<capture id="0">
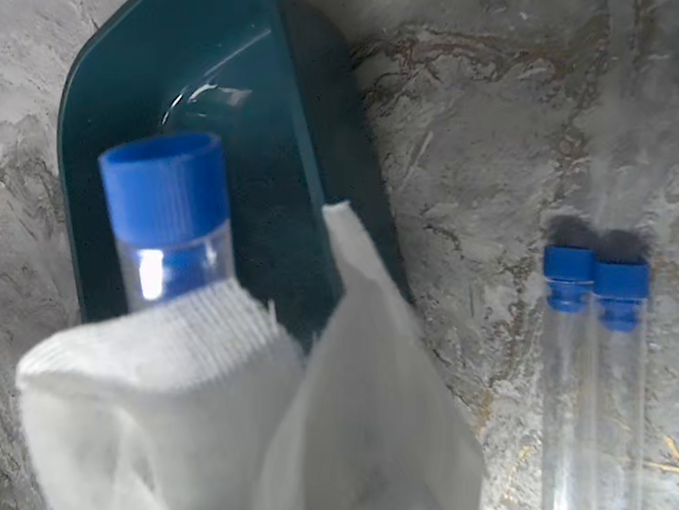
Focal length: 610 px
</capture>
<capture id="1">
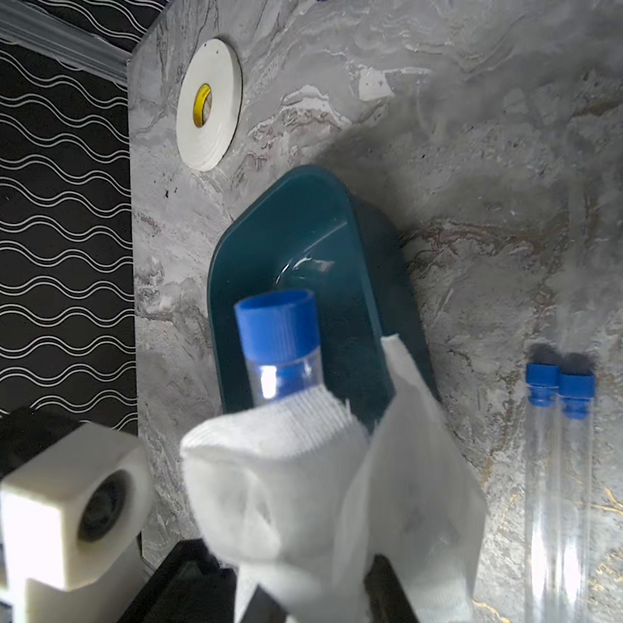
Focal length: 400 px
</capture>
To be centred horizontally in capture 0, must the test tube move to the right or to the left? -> left
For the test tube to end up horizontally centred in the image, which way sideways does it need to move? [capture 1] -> left
